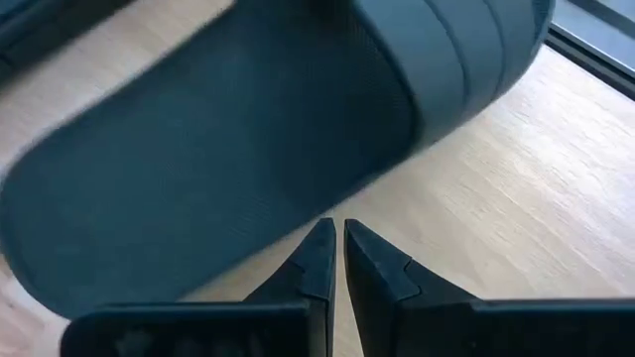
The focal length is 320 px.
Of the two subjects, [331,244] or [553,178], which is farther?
[553,178]

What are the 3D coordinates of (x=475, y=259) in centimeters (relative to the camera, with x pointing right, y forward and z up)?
(14.1, 28.2, -7.3)

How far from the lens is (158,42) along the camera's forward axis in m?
0.299

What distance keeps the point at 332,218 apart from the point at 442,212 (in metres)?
0.098

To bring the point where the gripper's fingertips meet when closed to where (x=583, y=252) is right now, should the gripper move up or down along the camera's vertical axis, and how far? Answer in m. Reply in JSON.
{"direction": "down", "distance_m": 0.051}

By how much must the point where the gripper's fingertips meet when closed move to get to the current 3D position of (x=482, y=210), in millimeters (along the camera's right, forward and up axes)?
(140, 181, -13)

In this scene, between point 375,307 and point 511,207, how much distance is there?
277 millimetres

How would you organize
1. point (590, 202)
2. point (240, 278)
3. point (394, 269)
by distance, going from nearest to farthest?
point (394, 269)
point (240, 278)
point (590, 202)

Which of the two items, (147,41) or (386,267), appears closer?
(386,267)

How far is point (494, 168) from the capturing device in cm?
29.7

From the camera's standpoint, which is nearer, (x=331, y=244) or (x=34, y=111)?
(x=331, y=244)

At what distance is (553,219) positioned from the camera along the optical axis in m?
0.292

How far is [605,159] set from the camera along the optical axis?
0.305 meters

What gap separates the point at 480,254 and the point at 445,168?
82mm

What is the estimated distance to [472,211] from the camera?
0.289 m

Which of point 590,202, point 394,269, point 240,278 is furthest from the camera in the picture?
point 590,202

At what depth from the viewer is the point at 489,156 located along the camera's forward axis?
0.299m

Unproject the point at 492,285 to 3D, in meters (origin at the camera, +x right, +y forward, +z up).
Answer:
(0.154, 0.279, -0.095)

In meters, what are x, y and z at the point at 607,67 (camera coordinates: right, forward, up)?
(0.282, 0.308, 0.104)

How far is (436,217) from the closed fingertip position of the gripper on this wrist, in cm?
20.2

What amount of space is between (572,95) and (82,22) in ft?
1.560

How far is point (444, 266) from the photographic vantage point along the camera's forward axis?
279 millimetres

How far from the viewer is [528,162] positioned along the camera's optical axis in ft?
0.984

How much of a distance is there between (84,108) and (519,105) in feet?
1.321

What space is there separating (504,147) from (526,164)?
1.00 inches

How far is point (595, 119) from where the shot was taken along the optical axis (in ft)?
1.019

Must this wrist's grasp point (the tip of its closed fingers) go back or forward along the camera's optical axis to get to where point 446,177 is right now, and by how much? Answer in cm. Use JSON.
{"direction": "forward", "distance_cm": 18.4}
